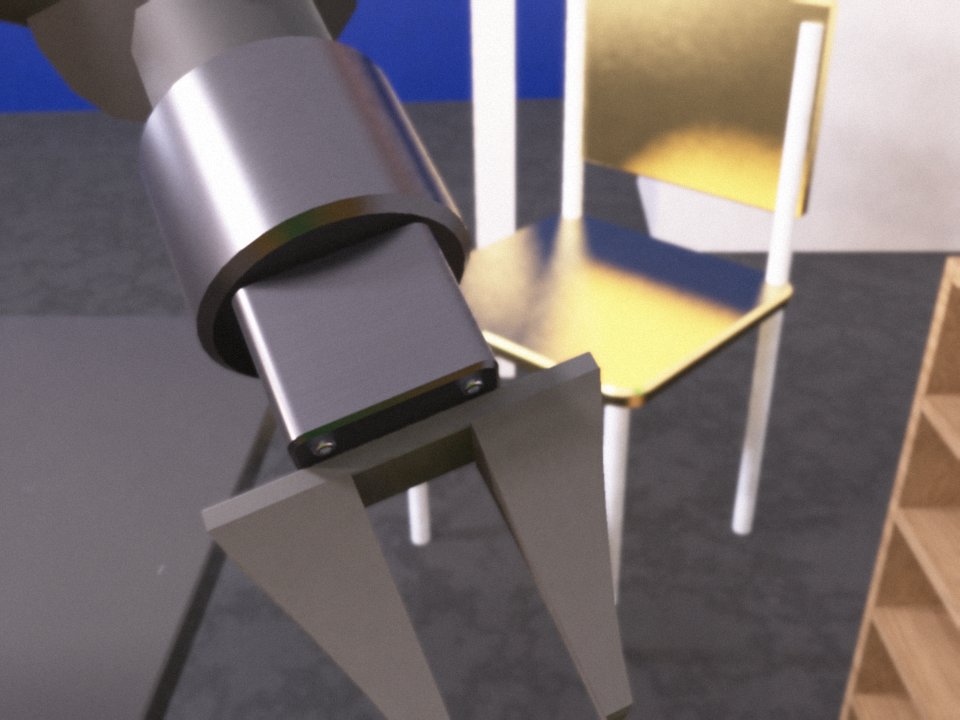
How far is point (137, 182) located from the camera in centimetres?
319.4

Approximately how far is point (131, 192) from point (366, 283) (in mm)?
3117

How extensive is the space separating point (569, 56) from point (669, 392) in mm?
781

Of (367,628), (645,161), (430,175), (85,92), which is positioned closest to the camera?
(367,628)

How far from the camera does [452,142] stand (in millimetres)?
3476

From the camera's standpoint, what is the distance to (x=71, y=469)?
27.75 inches

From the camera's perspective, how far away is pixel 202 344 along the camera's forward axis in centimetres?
24.4

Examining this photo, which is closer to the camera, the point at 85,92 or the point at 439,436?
the point at 439,436

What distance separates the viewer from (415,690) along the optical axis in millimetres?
201

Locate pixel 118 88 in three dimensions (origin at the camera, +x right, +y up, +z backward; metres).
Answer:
(-0.104, 0.078, -0.292)

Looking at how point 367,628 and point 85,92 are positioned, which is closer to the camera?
point 367,628

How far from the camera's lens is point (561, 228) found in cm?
164.8

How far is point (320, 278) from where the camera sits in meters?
0.226

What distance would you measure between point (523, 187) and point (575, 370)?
9.568 feet

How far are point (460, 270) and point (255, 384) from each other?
56.7 cm

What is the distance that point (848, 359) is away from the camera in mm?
2171

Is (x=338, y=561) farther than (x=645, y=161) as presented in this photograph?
No

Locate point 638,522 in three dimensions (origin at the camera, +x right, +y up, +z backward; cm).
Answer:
(26.9, -27.5, -171.8)

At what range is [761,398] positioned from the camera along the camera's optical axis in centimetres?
155.4

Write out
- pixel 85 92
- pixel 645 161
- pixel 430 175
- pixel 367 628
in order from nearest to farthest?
1. pixel 367 628
2. pixel 430 175
3. pixel 85 92
4. pixel 645 161

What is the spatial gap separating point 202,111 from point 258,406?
0.549 meters

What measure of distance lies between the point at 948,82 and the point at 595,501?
254.7cm

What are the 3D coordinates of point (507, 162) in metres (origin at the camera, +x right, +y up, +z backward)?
(0.051, 0.369, -1.894)
